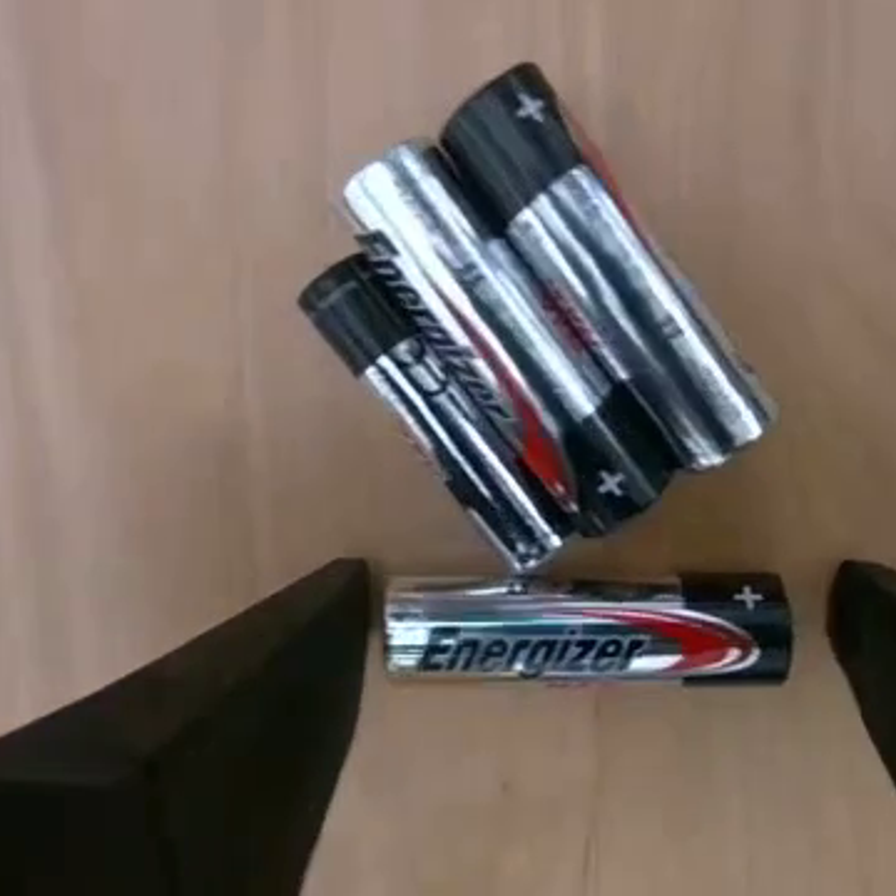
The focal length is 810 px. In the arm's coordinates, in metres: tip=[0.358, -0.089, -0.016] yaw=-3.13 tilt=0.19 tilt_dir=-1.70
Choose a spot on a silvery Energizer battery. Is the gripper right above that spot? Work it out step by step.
Silvery Energizer battery: at (581, 653)
Where the gripper would land: (623, 595)
Offset right in the picture ≈ -0.006 m
Offset up in the picture ≈ -0.002 m
Picture right, in the arm's axes = (cos(yaw), sin(yaw)) = (cos(-3.13), sin(-3.13)) = (-1.000, -0.012)
Picture up, in the arm's axes = (-sin(yaw), cos(yaw)) = (0.012, -1.000)
Move = offset right × picture right + offset up × picture up = -0.006 × (-1.000, -0.012) + (-0.002) × (0.012, -1.000) = (0.006, 0.002) m
Goal = tip + move = (0.358, -0.089) + (0.006, 0.002) = (0.364, -0.087) m
Distance to move = √(0.006² + 0.002²) = 0.006 m
Lined up (within 0.02 m)? 0.006 < 0.02, so yes
